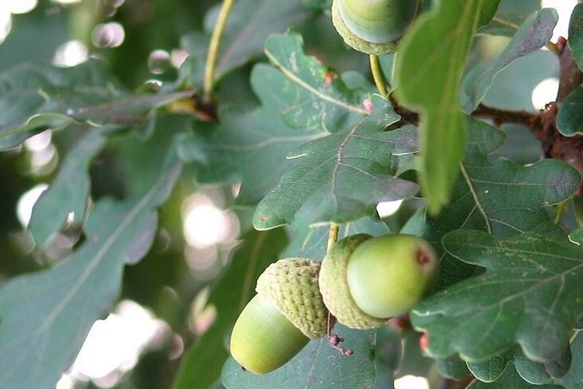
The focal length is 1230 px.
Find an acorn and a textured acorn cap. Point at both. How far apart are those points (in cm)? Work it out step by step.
Acorn: pixel (279, 316), depth ≈ 23.1 cm
Textured acorn cap: pixel (340, 285), depth ≈ 21.7 cm
Gap across the image ≈ 1.3 cm
Depth gap = 23.1 - 21.7 = 1.4 cm
Distance = √(gap across the image² + depth gap²) = √(1.3² + 1.4²) = 1.9 cm
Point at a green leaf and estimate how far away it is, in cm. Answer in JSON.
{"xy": [528, 289], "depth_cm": 21.4}
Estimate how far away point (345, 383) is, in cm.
24.3
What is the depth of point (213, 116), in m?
0.315
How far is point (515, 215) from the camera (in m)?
0.241
